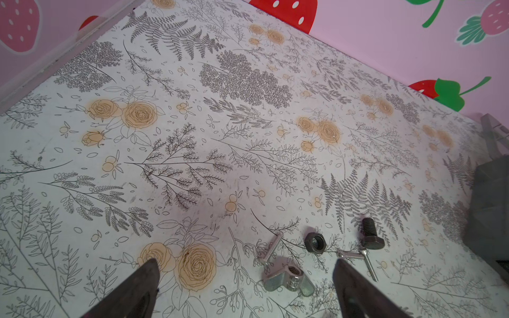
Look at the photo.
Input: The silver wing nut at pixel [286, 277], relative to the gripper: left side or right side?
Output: Confirmed: right.
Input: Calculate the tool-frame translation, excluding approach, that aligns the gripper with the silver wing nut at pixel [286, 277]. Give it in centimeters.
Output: It's 3.8 cm right and 8.7 cm down.
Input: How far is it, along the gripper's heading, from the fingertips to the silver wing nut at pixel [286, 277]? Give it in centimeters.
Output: Approximately 4.9 cm.
